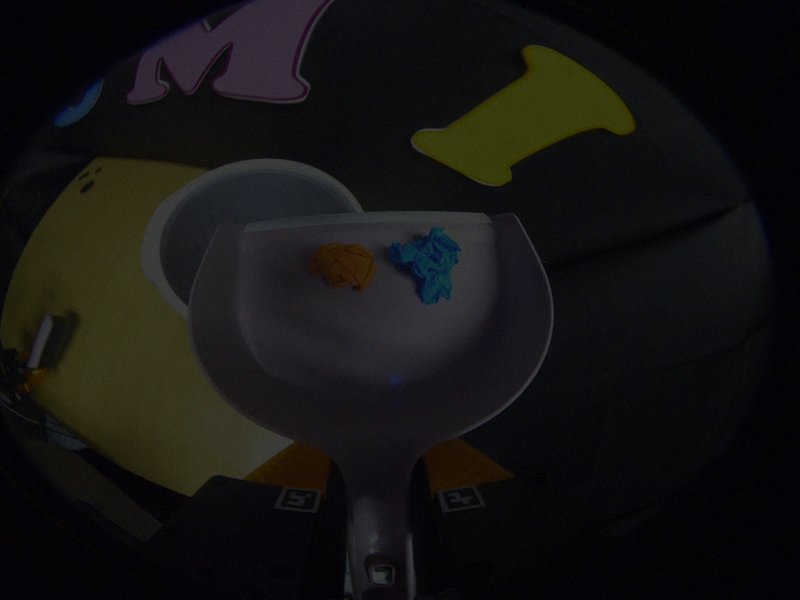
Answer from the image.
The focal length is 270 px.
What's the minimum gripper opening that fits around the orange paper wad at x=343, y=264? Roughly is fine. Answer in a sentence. I'd put it at 0.04 metres.
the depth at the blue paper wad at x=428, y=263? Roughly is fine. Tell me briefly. 0.16 metres from the camera.
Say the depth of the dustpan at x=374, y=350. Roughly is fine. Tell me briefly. Roughly 0.16 metres.
